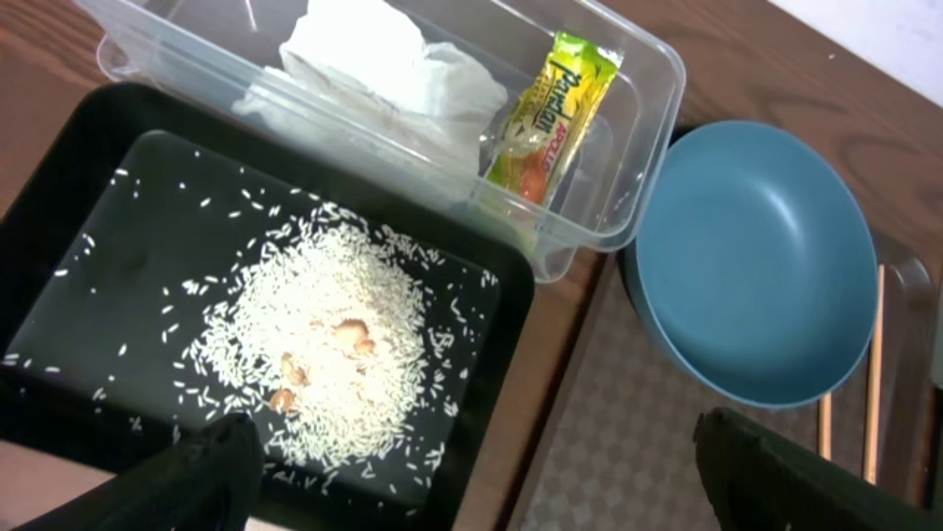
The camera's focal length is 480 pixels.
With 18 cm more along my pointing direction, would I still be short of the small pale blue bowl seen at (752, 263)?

yes

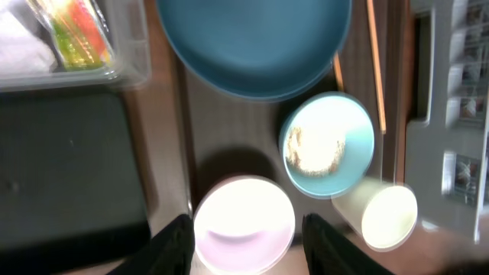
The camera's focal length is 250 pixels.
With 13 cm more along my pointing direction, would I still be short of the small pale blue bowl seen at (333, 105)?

yes

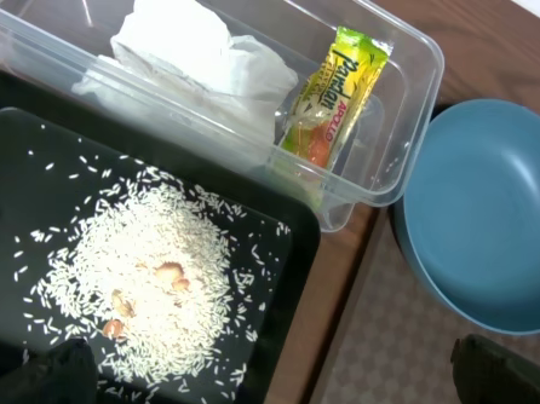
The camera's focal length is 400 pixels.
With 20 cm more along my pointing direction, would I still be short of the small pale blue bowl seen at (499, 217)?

yes

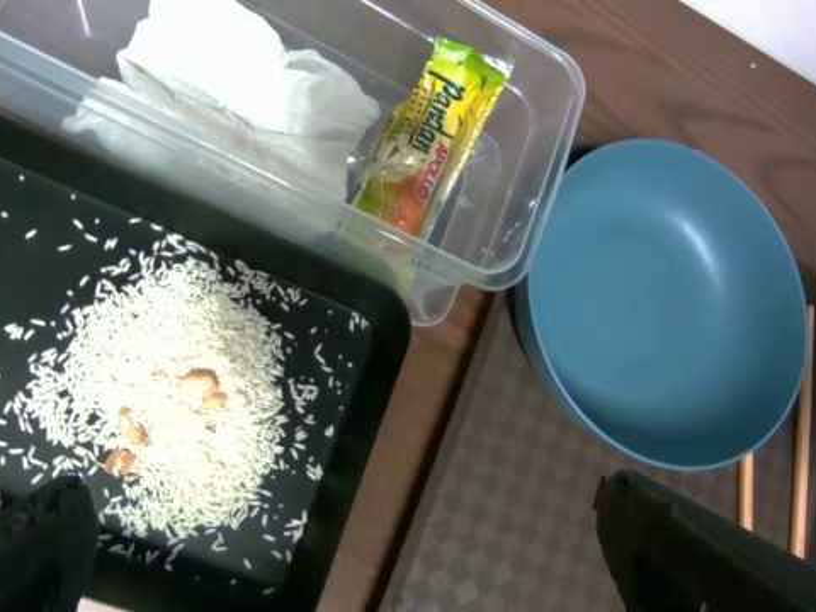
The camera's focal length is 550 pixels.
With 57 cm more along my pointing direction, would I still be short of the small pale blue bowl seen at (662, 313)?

no

